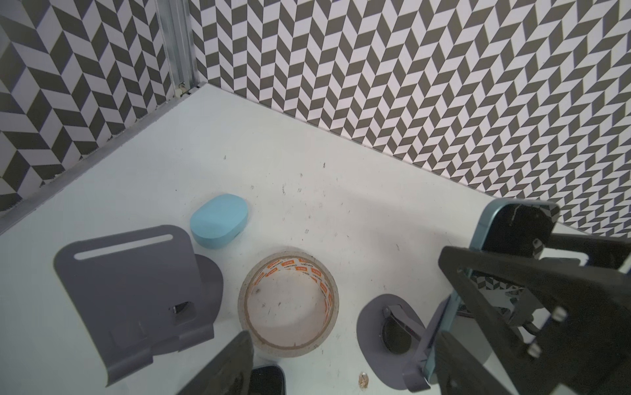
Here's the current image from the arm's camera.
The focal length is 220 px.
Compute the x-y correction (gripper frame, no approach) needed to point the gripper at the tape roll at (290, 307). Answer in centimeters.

Left: 4.8 centimeters, then down: 9.2 centimeters.

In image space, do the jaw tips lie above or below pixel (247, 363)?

Above.

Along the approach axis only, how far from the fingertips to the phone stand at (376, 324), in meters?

0.105 meters.

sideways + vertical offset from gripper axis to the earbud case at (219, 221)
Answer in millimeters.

Left: 123 millimeters, then down: 21 millimeters.

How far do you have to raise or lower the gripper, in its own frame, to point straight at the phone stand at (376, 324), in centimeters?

Down: 12.0 centimeters.

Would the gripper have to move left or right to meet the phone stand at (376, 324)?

Right.

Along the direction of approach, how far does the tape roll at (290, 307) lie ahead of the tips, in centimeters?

10.0 centimeters.

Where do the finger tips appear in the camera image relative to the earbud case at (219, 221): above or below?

Below.

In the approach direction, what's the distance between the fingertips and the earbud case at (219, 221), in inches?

5.6 inches.

